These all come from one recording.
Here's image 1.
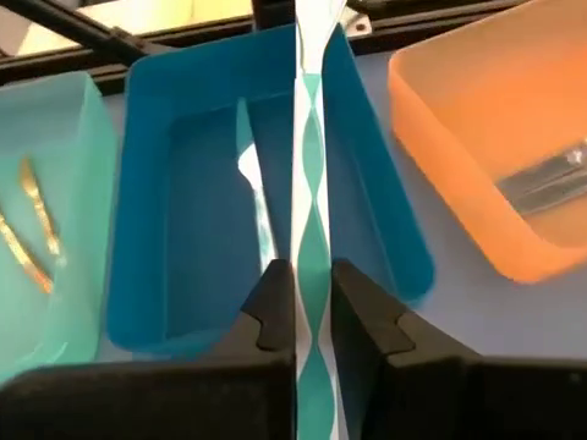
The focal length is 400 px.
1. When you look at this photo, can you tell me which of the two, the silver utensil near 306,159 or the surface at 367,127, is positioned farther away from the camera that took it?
the surface at 367,127
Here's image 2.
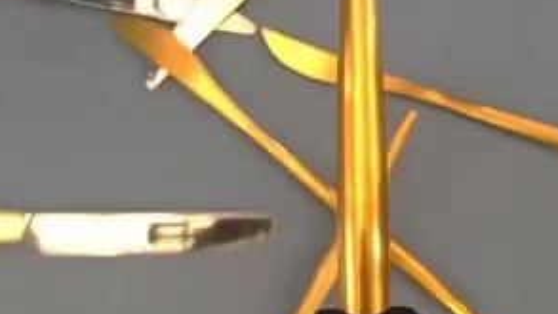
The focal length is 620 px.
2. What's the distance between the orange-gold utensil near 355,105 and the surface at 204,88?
approx. 18.6 cm
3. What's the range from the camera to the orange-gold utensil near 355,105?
approx. 10.6 cm
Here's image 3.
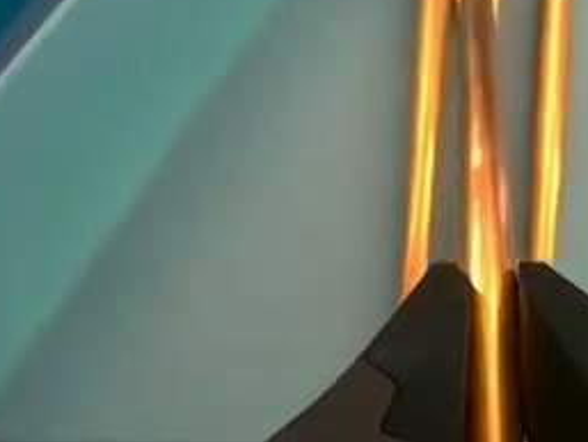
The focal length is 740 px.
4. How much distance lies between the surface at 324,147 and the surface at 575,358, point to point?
approx. 11.3 cm
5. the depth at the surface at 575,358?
approx. 7.2 cm
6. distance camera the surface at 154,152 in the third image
approx. 18.0 cm
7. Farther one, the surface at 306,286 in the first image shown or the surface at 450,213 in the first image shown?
the surface at 450,213 in the first image shown
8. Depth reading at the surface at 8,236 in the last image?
approx. 17.9 cm
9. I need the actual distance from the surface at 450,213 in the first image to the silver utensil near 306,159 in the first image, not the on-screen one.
approx. 23.3 cm
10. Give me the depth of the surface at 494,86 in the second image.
approx. 29.3 cm
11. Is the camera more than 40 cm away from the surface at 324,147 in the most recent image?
no
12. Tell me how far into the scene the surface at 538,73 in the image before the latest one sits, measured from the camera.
approx. 29.6 cm
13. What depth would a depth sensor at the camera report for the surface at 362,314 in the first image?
approx. 7.6 cm
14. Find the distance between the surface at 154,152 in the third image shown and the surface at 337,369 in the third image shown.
approx. 6.6 cm
